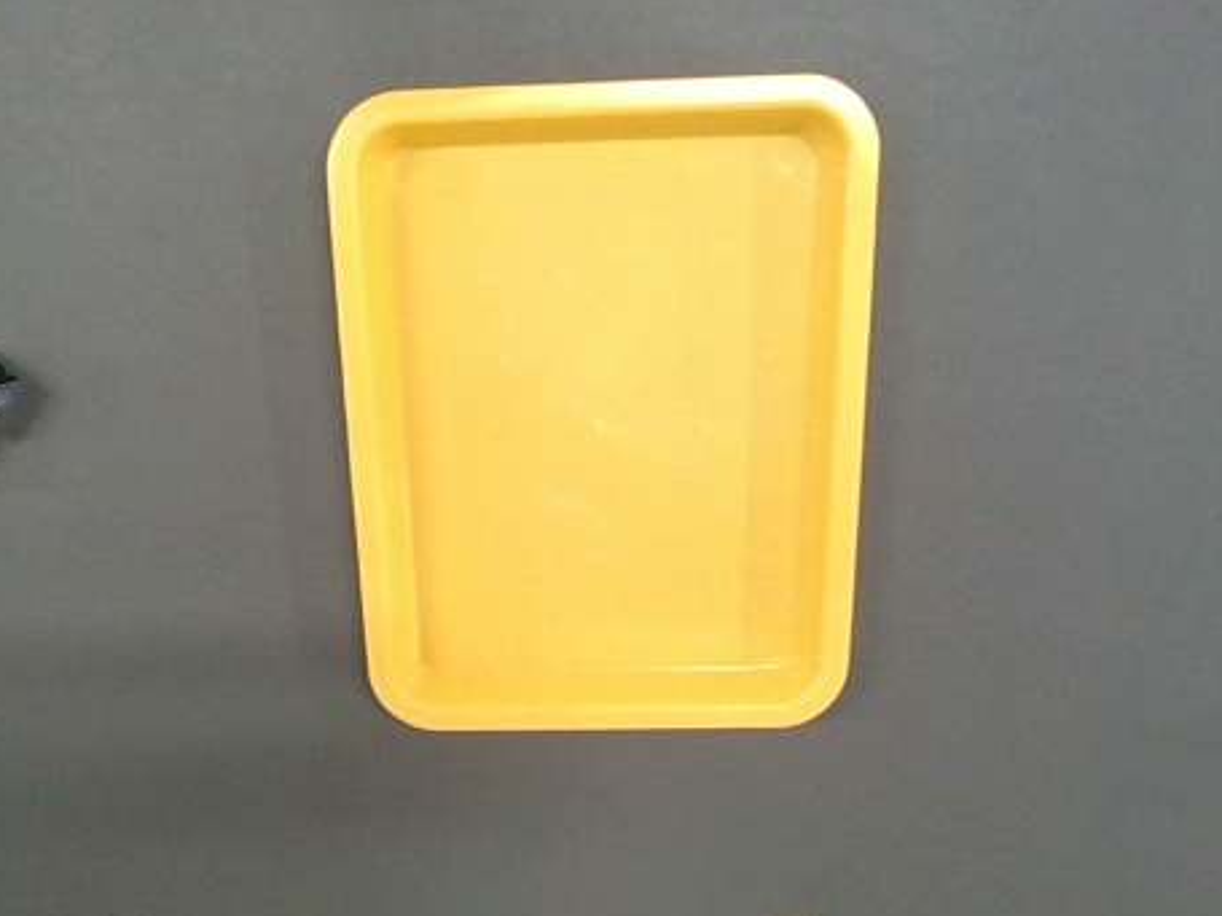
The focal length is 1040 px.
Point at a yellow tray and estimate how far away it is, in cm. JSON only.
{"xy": [602, 283], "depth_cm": 53.6}
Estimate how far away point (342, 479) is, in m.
0.579
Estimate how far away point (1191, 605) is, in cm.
56.8
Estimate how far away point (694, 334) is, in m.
0.541
